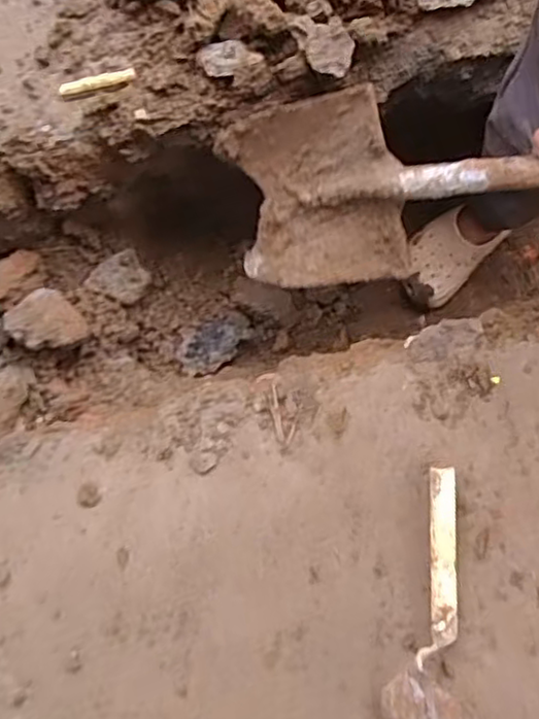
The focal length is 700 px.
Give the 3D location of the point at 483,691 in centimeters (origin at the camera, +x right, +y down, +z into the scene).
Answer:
(21.4, 31.1, 73.7)

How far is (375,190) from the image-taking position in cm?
80.4

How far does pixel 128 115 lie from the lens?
844 millimetres

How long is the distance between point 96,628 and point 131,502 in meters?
0.121

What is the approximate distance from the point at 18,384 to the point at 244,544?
1.303 ft

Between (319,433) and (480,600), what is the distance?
0.231 m

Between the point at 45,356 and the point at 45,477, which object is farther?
the point at 45,356

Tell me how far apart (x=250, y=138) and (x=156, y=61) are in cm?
14.9

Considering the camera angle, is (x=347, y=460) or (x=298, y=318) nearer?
(x=347, y=460)

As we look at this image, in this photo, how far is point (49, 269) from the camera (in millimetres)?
1035

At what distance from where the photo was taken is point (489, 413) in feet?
2.509

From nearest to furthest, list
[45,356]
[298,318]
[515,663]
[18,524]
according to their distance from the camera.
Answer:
1. [515,663]
2. [18,524]
3. [45,356]
4. [298,318]

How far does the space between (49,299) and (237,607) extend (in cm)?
46.3

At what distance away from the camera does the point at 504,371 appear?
769mm

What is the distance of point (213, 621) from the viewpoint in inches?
31.12

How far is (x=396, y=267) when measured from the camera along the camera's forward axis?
0.848m

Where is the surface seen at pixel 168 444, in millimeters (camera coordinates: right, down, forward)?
(-107, 84, 852)

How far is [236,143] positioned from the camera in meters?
0.851

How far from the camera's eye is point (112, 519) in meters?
0.837

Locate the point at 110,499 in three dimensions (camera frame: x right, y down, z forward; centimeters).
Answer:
(-16.5, 13.9, 84.5)

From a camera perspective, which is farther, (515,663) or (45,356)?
(45,356)

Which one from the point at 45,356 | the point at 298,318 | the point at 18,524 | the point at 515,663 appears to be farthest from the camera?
the point at 298,318

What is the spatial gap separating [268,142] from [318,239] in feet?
0.451
